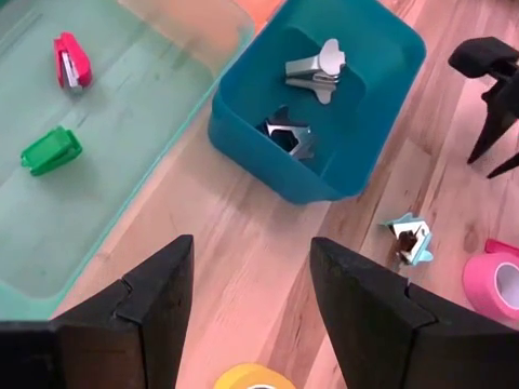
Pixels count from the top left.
(1) Which side of centre would the pink tape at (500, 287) appear on in a copy of this photo wrongly mirrored left-to-right twice, left or right?
Solution: right
(2) Would a person facing the camera need to reach to their right to get the teal bin at (383, 47)?
Solution: no
(3) In the camera's view, which way would the small green block at (55, 149) need to slide to line up with the pink tape: right or left?
Solution: right
(4) Which half of the picture would contain the small green block at (55, 149), left or right, after a flip that keeps the left and right edges where they are?
Solution: left
